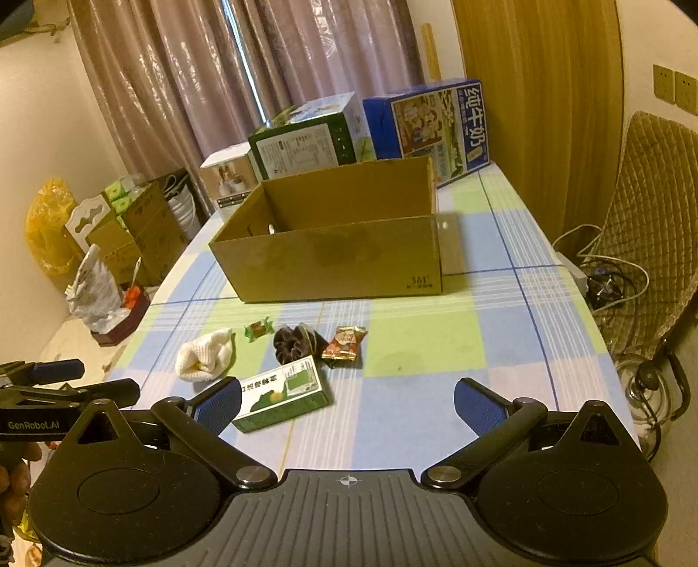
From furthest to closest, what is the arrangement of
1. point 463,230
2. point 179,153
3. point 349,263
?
point 179,153
point 463,230
point 349,263

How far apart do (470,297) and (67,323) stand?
191.5 cm

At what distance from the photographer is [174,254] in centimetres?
146.0

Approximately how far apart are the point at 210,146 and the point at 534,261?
173.3 centimetres

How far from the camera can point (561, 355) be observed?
0.33 metres

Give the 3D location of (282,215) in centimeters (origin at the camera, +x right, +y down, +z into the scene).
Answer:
(-13.8, -18.0, 65.8)

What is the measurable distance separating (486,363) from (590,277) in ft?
2.32

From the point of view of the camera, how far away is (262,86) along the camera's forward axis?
51.63 inches

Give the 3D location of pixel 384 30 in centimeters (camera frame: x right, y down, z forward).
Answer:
(16.7, -125.9, 112.2)

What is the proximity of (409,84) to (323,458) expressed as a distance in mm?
1574

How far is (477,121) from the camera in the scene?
0.64 meters

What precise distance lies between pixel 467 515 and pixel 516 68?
0.90 m

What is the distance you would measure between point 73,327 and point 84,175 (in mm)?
927

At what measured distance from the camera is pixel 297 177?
589mm

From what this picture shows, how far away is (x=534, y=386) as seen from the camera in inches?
12.44

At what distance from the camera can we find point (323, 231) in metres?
0.41

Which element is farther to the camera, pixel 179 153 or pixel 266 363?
pixel 179 153

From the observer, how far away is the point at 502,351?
36.3 cm

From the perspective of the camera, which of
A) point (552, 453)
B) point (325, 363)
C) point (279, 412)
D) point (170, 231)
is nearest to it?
point (552, 453)

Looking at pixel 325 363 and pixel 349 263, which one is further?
pixel 349 263

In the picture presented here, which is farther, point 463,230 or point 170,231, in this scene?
point 170,231

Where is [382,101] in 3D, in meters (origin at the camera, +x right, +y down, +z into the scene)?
(0.064, -0.377, 0.532)

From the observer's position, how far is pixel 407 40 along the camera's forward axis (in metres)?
1.14
